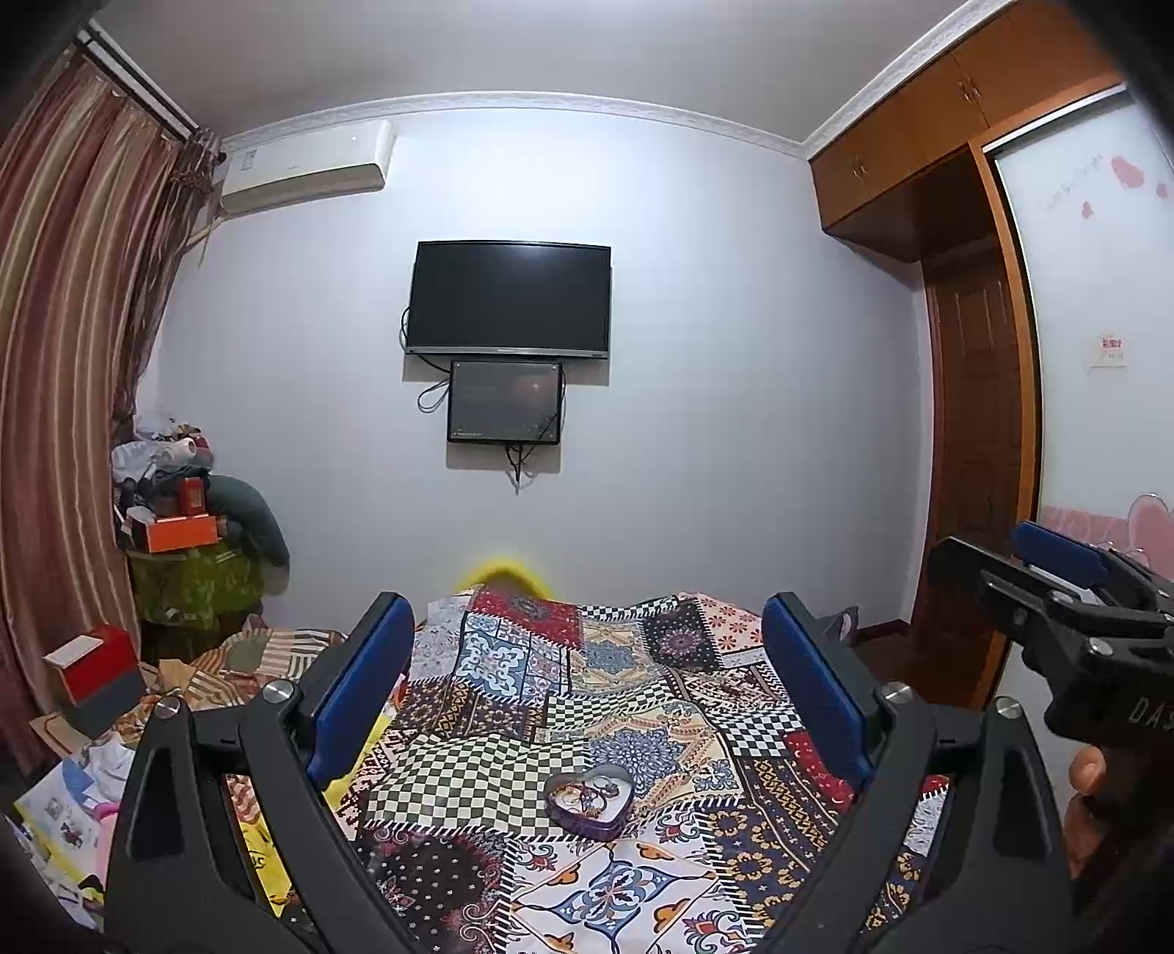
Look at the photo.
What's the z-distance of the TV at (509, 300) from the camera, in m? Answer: Around 1.501 m.
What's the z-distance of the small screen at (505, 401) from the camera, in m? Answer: Around 1.525 m.
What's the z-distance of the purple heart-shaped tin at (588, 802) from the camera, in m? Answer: Around 0.389 m.
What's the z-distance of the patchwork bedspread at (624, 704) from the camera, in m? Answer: Around 0.626 m.
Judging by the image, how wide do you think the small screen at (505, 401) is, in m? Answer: Around 0.404 m.
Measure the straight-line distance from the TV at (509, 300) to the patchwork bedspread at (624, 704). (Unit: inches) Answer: Around 52.9 in.
